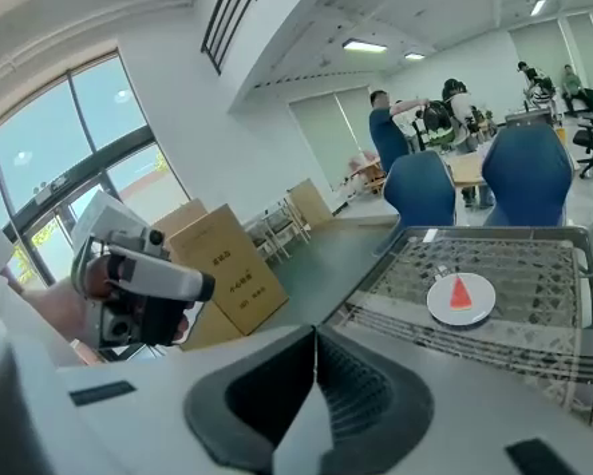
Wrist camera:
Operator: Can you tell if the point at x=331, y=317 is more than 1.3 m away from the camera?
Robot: No.
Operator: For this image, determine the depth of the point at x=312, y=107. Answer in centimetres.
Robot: 357.5 cm.
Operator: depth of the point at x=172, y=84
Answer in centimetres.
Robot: About 237.3 cm from the camera.
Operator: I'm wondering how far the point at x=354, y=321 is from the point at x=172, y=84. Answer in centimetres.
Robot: approx 372.8 cm
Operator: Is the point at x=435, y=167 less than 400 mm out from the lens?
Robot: No.
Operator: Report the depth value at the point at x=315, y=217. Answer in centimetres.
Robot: Estimated at 351.7 cm.
